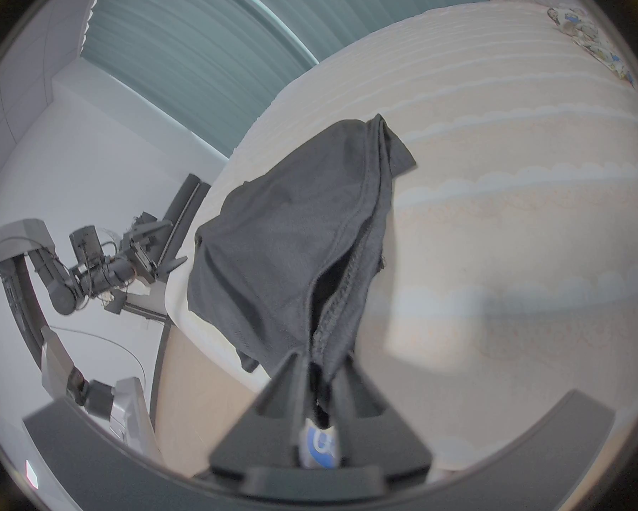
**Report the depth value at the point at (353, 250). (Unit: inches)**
5.3 inches

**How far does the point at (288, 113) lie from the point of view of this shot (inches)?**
18.1 inches

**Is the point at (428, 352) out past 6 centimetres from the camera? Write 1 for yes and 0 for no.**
1

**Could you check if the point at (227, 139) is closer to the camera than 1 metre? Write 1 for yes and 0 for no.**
0

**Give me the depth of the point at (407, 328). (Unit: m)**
0.090 metres

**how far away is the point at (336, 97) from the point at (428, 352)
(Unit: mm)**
430 millimetres

